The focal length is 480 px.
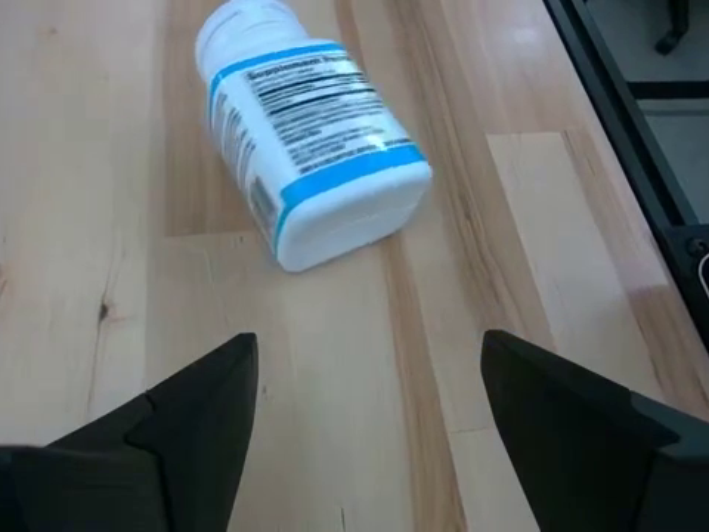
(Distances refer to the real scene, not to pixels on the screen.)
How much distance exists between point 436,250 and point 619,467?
10.9 cm

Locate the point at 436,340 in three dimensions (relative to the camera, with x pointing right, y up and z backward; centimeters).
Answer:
(2.6, -2.4, -15.4)

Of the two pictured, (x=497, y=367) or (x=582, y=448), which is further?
(x=497, y=367)

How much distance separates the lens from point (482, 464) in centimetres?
14.0

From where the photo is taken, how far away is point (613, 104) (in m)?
0.217

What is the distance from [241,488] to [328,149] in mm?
95

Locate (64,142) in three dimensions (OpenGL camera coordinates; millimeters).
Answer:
(-105, 45, -166)

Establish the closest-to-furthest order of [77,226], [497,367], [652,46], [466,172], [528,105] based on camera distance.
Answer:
[497,367], [77,226], [466,172], [528,105], [652,46]

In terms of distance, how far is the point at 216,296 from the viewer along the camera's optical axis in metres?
0.150

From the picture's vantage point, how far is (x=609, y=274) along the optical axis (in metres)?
0.175

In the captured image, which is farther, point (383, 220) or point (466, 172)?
point (466, 172)

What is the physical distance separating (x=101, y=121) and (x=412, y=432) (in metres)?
0.155

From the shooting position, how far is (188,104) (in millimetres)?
182

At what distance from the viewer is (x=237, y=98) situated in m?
0.135

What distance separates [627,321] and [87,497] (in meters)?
0.171

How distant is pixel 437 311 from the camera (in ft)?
0.521

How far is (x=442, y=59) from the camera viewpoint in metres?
0.212

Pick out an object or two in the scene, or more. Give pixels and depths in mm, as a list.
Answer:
- white bottle (310, 127): 133 mm
